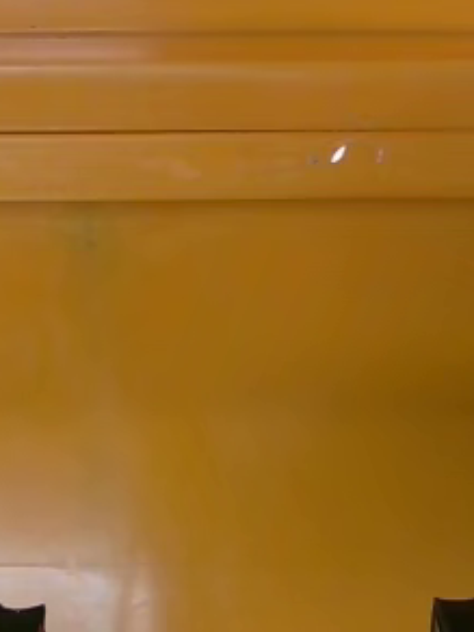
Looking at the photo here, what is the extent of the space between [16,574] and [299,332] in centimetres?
12.9

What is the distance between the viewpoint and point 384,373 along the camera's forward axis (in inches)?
10.66

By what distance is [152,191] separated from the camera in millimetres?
190

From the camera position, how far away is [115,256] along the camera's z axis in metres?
0.259

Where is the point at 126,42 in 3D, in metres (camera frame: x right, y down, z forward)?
(-0.031, -0.077, 0.235)

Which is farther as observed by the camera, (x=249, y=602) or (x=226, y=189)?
(x=249, y=602)

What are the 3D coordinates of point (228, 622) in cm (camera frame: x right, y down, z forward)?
(-0.3, 10.4, 30.3)

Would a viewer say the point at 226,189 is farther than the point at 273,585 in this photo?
No

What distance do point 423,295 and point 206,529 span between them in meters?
0.106

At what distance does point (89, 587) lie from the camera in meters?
0.299

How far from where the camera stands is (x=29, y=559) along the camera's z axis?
0.296 meters

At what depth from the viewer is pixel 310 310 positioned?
0.867 feet

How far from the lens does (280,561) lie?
0.294 metres

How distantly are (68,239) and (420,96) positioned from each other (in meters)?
0.122

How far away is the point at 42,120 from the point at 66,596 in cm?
18.1

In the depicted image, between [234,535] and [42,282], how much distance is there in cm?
10.6

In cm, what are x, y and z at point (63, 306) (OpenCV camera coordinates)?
(-5.3, -0.3, 26.5)

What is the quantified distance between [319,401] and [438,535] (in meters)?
0.063

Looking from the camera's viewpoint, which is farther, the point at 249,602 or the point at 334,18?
the point at 249,602

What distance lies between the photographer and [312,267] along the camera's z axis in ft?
0.851

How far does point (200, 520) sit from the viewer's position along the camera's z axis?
29.0 cm

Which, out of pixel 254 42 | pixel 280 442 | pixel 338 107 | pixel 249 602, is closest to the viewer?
pixel 338 107

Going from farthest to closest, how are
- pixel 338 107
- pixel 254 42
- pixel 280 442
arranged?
1. pixel 280 442
2. pixel 254 42
3. pixel 338 107
